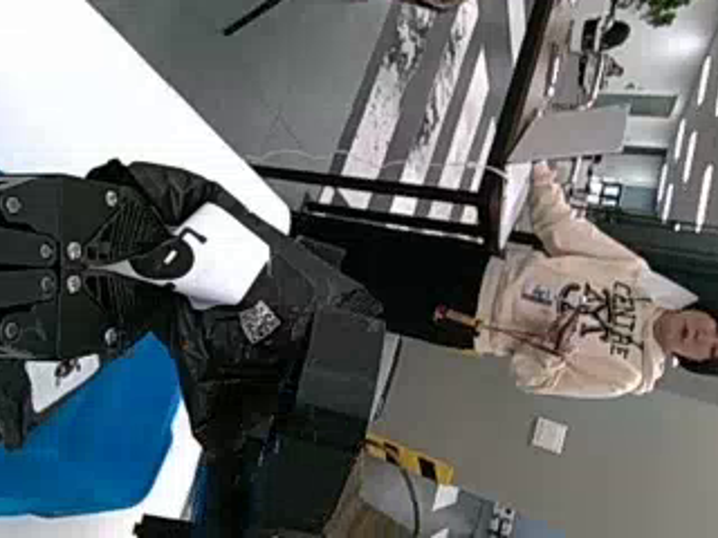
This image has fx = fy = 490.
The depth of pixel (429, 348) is two hundred fifty-six centimetres.
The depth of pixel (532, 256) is one hundred fifty-six centimetres.
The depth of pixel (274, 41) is one hundred eighty-two centimetres.
